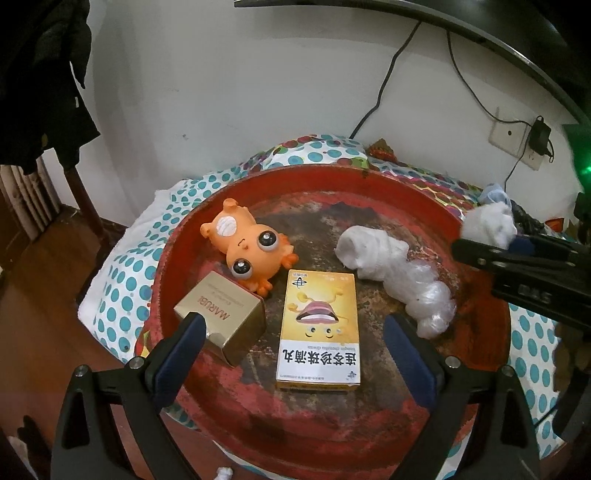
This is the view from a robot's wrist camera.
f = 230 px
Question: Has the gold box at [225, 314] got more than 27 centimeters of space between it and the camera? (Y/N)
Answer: N

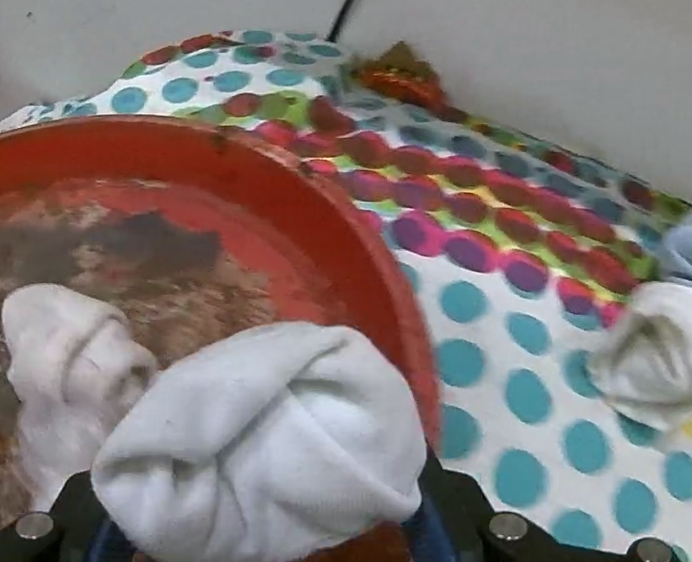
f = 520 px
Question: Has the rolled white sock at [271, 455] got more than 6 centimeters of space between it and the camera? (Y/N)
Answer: Y

